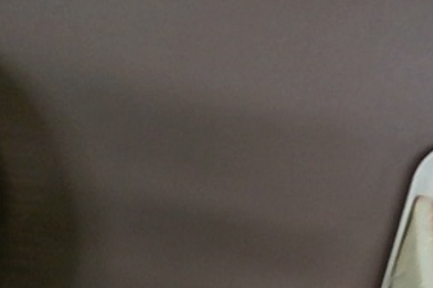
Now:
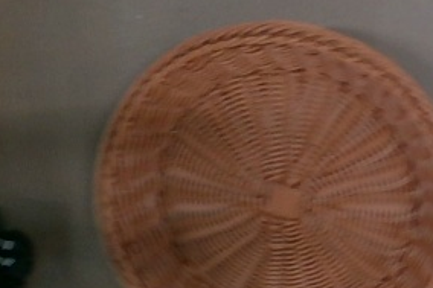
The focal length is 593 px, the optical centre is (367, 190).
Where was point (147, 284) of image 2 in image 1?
out of view
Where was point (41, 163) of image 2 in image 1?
out of view
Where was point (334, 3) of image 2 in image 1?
out of view
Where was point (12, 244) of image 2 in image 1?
out of view
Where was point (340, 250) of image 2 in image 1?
out of view
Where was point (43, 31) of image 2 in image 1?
out of view
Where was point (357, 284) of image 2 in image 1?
out of view
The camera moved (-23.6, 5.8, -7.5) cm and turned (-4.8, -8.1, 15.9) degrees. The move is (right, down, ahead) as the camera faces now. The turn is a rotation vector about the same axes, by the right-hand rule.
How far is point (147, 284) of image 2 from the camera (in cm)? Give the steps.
Same point in image 1: out of view, so can't triangulate
Estimated depth ~ 49.3 cm
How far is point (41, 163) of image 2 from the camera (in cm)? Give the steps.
Same point in image 1: out of view, so can't triangulate
Estimated depth ~ 52.0 cm
